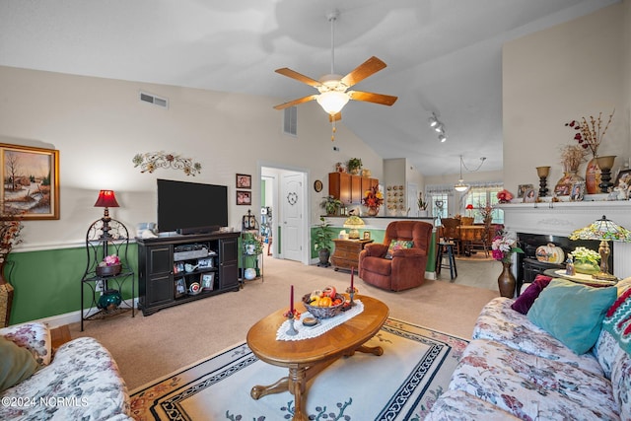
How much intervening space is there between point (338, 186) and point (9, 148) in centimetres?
497

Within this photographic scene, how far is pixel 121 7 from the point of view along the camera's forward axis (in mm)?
2115

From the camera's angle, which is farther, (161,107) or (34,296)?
(161,107)

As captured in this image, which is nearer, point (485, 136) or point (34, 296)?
point (34, 296)

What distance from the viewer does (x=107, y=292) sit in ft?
10.2

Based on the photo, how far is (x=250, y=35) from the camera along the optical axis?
2768mm

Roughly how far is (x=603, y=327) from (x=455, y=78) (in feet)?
12.9

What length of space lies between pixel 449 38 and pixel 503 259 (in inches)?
115

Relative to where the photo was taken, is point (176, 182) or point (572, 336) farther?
point (176, 182)

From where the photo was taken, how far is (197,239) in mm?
3596

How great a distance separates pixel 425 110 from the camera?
5207mm

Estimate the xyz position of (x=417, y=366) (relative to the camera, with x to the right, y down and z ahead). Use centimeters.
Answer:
(80, 122, 209)

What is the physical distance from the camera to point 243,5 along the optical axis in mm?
2334

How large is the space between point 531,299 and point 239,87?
4.39 metres

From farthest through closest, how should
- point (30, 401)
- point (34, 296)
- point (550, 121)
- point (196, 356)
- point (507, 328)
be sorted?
point (550, 121)
point (34, 296)
point (196, 356)
point (507, 328)
point (30, 401)

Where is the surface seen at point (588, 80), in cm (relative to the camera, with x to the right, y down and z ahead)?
(317, -152, 311)

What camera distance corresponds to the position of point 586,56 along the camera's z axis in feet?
10.2

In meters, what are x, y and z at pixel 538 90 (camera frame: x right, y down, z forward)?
(2.89, -1.56, 3.46)

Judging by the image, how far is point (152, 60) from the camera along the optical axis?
116 inches

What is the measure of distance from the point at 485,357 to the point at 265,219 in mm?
6818

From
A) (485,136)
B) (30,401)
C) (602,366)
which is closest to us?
(30,401)

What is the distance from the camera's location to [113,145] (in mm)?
3242

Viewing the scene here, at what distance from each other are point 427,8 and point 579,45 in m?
2.04
